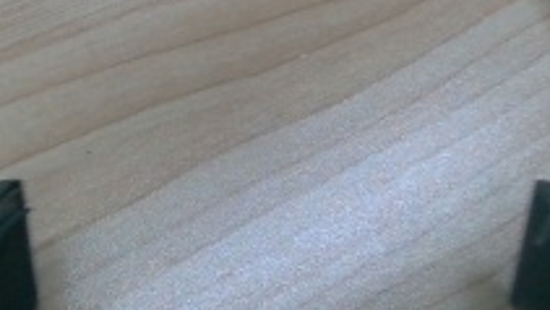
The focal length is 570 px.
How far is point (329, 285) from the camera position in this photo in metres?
0.102

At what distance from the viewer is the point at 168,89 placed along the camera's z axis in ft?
0.394

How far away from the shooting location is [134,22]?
12.8cm

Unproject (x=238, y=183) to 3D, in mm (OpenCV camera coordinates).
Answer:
(-7, 6, 111)

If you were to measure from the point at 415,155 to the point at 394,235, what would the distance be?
0.061ft

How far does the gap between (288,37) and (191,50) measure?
22mm

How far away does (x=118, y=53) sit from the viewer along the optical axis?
0.124 metres

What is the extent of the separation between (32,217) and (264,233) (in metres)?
0.044

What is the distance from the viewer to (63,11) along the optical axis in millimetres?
128

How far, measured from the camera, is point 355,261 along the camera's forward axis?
10.5 centimetres

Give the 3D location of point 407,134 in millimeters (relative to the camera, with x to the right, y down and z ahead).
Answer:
(27, -4, 119)

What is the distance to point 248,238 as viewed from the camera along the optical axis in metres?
0.105

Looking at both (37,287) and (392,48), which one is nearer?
(37,287)

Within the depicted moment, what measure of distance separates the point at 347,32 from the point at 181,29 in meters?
0.037

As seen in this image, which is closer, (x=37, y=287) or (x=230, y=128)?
(x=37, y=287)

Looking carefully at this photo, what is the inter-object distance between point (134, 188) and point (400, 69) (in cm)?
6.2

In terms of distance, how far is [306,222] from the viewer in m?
0.108

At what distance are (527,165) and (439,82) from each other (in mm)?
25

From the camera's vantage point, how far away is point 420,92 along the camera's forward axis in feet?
0.408

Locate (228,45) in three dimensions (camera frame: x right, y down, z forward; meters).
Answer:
(-0.010, -0.024, 0.127)

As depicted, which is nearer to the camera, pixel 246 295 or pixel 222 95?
pixel 246 295
